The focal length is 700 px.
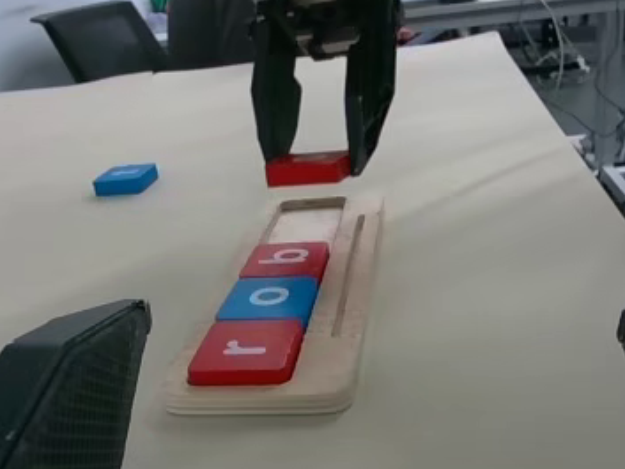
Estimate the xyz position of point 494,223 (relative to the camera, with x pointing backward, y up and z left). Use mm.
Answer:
(-351, 5, -93)

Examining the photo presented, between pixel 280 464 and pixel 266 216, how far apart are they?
0.203 meters

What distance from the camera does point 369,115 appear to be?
11.42 inches

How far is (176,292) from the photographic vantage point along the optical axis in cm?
32.4

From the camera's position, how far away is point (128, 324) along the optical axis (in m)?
0.095

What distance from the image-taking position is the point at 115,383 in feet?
0.289

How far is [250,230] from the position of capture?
376mm

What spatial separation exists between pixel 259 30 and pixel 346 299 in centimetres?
12.6

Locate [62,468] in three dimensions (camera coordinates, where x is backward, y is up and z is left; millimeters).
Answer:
(-69, -24, 25)

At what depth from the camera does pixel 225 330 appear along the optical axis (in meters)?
0.260

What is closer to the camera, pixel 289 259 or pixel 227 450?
pixel 227 450

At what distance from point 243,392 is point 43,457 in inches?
6.61

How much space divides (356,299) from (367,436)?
0.272 feet

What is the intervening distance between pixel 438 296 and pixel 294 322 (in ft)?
0.223

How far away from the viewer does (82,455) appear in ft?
0.244

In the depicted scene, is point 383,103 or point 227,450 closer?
point 227,450

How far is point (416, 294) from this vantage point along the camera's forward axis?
0.966ft

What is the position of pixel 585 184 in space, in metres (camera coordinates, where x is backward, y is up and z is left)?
(-0.385, 0.028, -0.153)

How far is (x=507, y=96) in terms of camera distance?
0.569 m

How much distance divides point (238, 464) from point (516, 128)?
356mm
